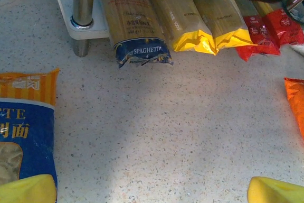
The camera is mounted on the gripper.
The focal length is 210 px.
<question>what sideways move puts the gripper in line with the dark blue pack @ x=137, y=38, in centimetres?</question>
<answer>left: 1.8 cm</answer>
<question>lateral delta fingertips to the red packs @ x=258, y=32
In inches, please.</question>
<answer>right: 7.2 in</answer>
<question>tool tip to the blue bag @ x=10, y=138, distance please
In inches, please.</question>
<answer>7.1 in</answer>
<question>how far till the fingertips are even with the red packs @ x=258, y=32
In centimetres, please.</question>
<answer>30.6 cm</answer>
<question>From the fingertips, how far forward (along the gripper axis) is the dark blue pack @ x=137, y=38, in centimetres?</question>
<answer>20.4 cm</answer>
